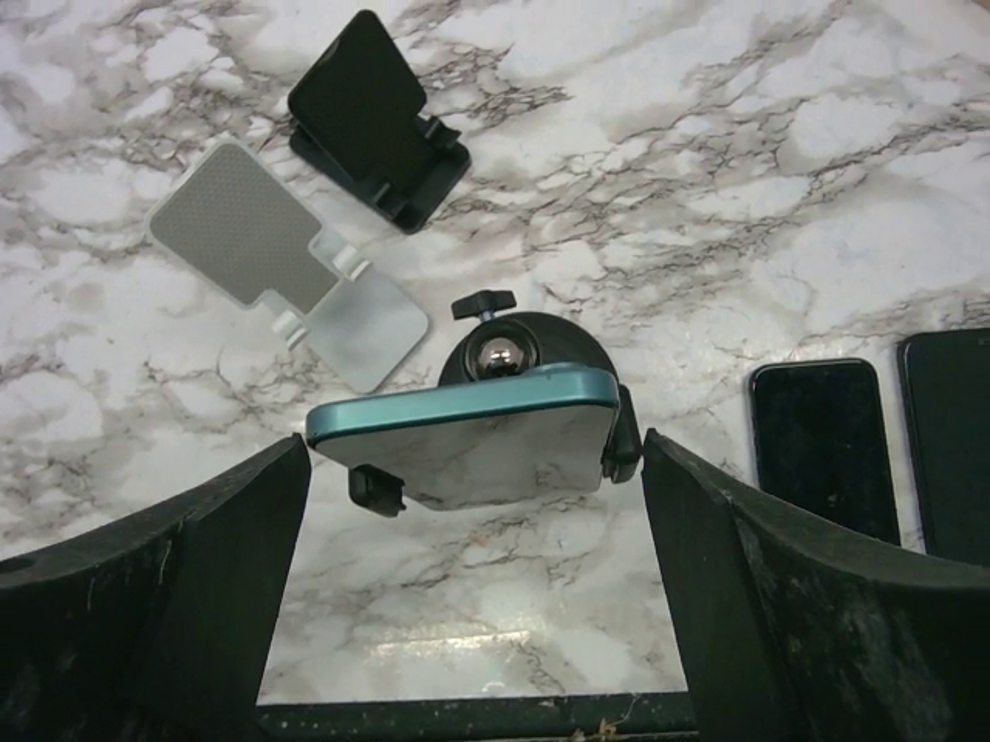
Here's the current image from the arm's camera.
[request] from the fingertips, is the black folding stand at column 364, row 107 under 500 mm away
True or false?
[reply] True.
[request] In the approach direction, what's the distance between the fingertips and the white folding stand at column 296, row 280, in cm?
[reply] 17.2
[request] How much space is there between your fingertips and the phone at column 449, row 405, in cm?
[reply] 1.4
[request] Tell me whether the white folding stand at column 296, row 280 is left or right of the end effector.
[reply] left
